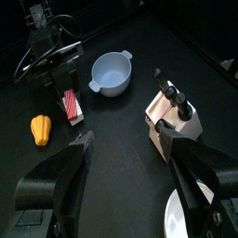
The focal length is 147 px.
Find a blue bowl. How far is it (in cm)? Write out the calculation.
Pixel: (111, 74)
Opposite edges: (92, 68), (131, 76)
Apparent size = sqrt((131 - 92)^2 + (76 - 68)^2) = 40 px
Actual size: about 13.2 cm
Depth = focal length * actual size / apparent size = 147 * 13.2 / 40 = 48.5 cm
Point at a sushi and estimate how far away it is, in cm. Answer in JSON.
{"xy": [71, 105], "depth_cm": 42.9}
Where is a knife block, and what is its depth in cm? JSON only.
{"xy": [172, 111], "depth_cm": 31.8}
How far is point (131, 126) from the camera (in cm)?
42.3
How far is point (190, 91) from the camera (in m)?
0.449
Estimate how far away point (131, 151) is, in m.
0.387
